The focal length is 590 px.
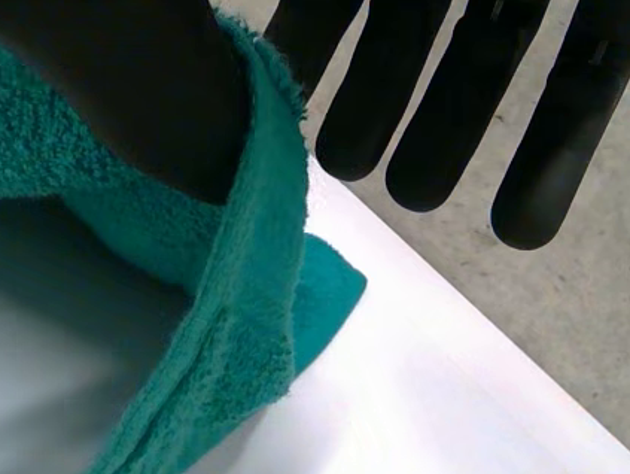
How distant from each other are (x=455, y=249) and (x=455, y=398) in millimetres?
266

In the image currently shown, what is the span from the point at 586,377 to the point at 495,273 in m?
0.141

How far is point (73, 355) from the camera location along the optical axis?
0.233 metres

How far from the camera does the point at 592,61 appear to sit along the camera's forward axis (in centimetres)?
11.6

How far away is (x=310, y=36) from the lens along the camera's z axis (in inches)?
5.15

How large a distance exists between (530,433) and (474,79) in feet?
1.263

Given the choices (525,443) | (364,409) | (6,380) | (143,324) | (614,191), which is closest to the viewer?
(6,380)

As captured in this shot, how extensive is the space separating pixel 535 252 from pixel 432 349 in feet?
0.762

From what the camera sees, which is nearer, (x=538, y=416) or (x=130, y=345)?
(x=130, y=345)

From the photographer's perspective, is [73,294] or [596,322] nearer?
[73,294]

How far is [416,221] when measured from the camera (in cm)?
65.1

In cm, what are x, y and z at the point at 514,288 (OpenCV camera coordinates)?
(21.3, 5.5, 61.6)

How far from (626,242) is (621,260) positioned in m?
0.018

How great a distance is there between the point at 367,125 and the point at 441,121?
1.7 cm

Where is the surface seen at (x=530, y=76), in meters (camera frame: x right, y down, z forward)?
(0.220, -0.163, 0.584)

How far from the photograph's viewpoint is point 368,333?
39.6cm

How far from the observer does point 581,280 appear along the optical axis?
23.06 inches

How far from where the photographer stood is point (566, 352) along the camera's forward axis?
601 millimetres

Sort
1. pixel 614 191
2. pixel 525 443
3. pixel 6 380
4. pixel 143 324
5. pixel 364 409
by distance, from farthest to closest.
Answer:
pixel 614 191
pixel 525 443
pixel 364 409
pixel 143 324
pixel 6 380

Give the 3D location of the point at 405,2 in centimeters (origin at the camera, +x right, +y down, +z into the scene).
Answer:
(2.0, -5.2, 12.9)

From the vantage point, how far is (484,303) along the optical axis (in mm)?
631

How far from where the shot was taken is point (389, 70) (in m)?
0.131
